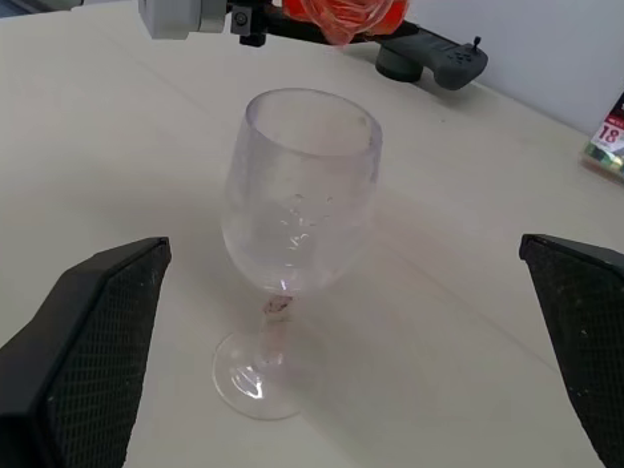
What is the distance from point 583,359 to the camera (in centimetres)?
8.5

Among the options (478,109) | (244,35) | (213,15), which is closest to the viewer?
(213,15)

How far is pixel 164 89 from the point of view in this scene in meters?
0.56

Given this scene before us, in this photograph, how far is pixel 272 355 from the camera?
316mm

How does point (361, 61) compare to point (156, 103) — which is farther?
point (361, 61)

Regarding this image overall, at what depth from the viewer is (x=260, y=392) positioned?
0.30 m

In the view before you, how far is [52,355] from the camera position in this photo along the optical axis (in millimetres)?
62

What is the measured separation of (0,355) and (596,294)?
0.276 ft

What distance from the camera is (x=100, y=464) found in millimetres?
70

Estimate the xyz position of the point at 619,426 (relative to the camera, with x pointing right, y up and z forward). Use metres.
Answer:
(0.043, -0.027, 0.077)

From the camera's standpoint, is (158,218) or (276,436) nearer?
(276,436)

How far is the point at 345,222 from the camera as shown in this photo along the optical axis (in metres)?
0.22

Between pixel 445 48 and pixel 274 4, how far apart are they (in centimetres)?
46.2

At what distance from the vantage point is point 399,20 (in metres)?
0.21

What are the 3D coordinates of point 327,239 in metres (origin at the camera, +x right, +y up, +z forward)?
(0.007, -0.002, 0.222)

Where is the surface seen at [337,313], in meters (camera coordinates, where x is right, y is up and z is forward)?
(0.017, -0.054, 0.360)

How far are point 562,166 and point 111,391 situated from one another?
602mm

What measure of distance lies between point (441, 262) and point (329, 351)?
0.442 ft

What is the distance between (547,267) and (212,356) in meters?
0.25

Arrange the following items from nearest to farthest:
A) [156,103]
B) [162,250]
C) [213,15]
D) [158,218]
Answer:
[162,250]
[213,15]
[158,218]
[156,103]

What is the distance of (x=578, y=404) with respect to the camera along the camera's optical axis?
87 mm

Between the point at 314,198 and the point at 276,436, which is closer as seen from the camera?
the point at 314,198

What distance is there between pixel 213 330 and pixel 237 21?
18.7cm
